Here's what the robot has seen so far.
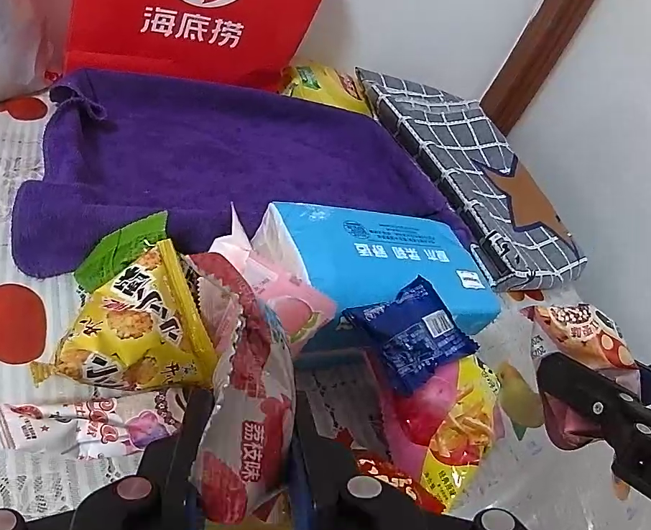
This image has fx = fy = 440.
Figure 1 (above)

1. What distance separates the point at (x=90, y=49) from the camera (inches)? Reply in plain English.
About 12.9 inches.
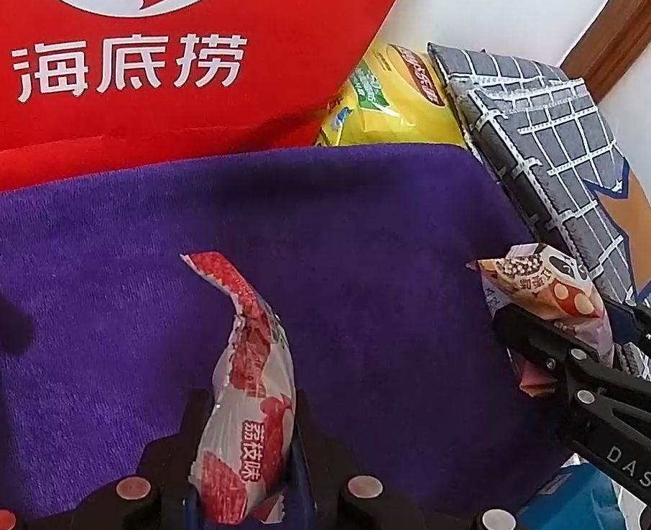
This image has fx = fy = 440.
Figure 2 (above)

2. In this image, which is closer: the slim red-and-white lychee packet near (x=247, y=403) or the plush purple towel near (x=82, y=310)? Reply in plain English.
That would be the slim red-and-white lychee packet.
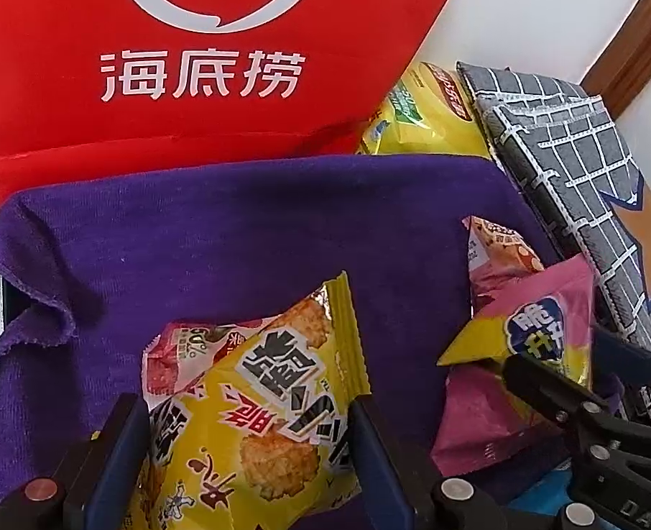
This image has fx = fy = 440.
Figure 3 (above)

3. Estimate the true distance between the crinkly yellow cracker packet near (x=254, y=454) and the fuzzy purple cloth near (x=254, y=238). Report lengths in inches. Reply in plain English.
I'd say 6.4 inches.
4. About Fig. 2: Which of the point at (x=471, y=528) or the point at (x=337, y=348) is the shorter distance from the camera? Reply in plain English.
Looks like the point at (x=471, y=528).
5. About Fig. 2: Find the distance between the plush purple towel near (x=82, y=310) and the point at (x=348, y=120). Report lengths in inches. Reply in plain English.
~7.4 inches
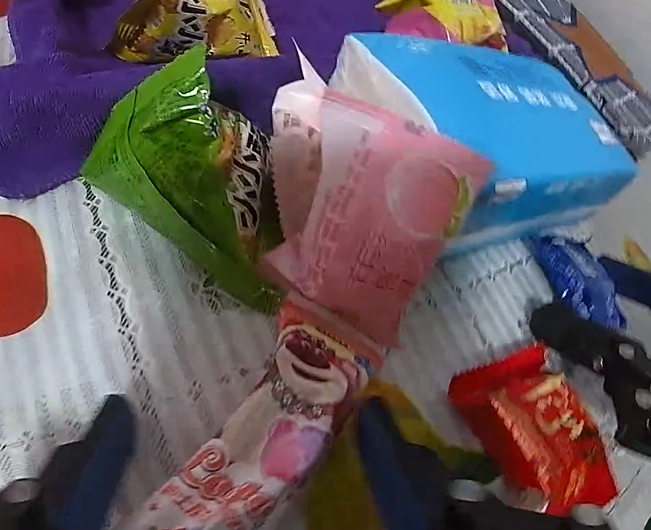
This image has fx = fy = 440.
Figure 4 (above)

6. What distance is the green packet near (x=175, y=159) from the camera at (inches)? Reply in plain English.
Looks like 4.7 inches.
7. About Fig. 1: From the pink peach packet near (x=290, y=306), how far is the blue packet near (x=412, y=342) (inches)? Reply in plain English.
Approximately 2.4 inches.
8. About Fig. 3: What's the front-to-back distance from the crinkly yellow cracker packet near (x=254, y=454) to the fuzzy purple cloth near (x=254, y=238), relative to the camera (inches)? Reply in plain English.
I'd say 5.9 inches.
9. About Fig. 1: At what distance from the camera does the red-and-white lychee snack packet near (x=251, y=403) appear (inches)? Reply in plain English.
Roughly 3.5 inches.
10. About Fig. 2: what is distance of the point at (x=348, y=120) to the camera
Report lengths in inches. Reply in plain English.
The depth is 10.4 inches.
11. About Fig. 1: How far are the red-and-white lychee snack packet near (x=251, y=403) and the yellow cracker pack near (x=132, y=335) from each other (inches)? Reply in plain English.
Best guess: 3.4 inches.
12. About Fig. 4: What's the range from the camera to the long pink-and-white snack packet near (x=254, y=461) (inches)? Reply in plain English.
Somewhere near 3.7 inches.
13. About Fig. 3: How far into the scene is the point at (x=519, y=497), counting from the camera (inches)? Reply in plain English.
I'd estimate 6.9 inches.
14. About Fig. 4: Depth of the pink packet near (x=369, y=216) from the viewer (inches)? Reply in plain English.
Estimated at 4.9 inches.
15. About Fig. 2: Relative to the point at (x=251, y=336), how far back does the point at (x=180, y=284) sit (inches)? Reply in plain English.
3.8 inches, approximately.
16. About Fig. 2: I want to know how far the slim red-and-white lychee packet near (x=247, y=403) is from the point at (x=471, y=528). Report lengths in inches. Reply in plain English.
Looks like 2.1 inches.
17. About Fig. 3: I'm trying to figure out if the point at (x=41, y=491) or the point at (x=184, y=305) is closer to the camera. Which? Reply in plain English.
The closer one is the point at (x=41, y=491).
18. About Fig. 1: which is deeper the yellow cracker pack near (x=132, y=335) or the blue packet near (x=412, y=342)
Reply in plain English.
Farther: the blue packet
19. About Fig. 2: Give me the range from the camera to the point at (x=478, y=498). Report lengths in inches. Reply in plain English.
Around 7.2 inches.
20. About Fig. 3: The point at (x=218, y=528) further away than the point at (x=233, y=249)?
no
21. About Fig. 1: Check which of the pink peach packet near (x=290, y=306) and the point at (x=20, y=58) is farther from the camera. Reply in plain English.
Looks like the point at (x=20, y=58).
